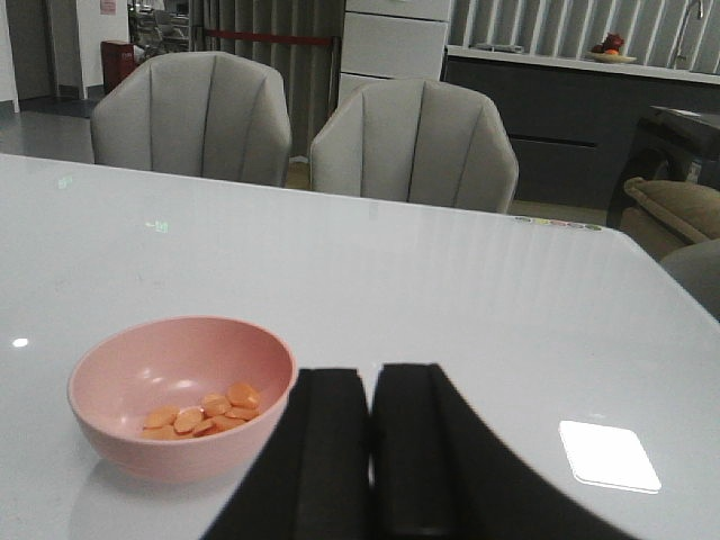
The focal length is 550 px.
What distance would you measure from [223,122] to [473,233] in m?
0.811

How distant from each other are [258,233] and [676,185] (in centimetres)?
127.7

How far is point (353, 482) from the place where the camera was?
85 mm

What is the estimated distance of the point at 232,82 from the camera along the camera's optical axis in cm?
136.6

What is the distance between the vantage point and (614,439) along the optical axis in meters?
0.419

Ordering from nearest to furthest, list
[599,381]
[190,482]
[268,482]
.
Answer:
[268,482]
[190,482]
[599,381]

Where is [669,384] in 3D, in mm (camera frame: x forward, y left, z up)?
(496, -278, -113)

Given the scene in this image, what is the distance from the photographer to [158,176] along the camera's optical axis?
3.033ft

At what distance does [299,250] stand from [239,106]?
784 mm

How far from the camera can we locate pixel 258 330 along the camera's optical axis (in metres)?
0.409

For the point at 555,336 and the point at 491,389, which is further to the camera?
the point at 555,336

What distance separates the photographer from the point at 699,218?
4.336 ft

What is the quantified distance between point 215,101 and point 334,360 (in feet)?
3.528

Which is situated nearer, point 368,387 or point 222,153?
point 368,387

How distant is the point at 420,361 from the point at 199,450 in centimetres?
23.8

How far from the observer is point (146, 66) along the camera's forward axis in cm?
135.2

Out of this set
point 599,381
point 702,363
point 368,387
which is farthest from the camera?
point 702,363

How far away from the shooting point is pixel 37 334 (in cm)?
46.8

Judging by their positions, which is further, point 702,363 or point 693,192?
point 693,192

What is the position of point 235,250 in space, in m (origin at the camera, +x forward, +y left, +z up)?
(0.673, 0.147, 0.008)

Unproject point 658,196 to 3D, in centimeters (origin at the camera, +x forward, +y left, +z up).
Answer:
(148.6, -80.3, 16.1)

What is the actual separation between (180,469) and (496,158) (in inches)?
41.54

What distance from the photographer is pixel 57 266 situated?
1.927 feet
